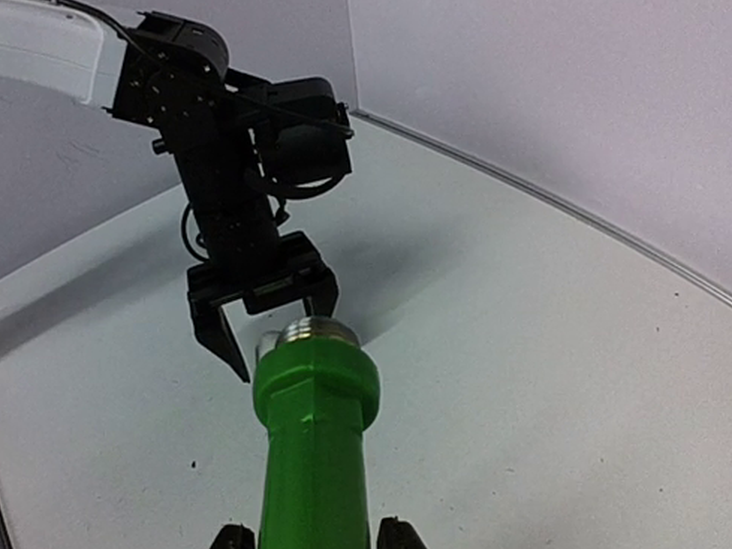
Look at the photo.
depth of the point at (723, 74)
Measure in mm. -> The point at (723, 74) sits about 422 mm away.
i need the depth for the point at (650, 310)
Measure in mm. -> Approximately 491 mm.
How far away does the point at (604, 465) sit from the point where this was shot (mm)? -> Estimated at 368 mm.
The point at (440, 539) and the point at (678, 139): which one is nearer to the camera? -> It's the point at (440, 539).
Depth estimate for the point at (92, 539), please. Measure in mm. -> That's 335 mm.
